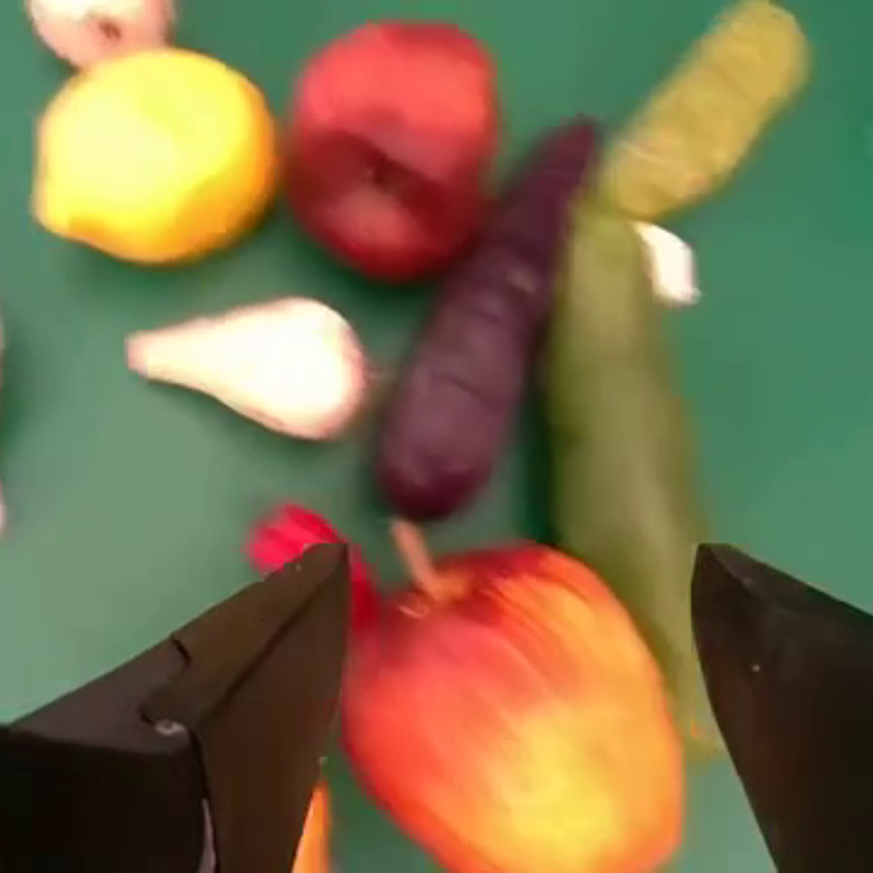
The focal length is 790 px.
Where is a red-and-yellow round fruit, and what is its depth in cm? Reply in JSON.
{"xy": [505, 714], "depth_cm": 17.0}
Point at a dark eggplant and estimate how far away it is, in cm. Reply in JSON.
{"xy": [481, 343], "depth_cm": 22.6}
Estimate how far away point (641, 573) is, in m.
0.224
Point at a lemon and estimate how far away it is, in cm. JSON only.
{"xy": [156, 151], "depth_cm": 21.2}
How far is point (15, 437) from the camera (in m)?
0.222
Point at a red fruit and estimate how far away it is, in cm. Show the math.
Position in the image: (398, 141)
Opposite edges: (287, 151), (495, 151)
Apparent size = 495 - 287 = 208 px
Real size ~ 6.0 cm
Distance = focal length * real size / apparent size = 790 * 6.0 / 208 = 22.8 cm
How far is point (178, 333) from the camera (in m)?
0.229
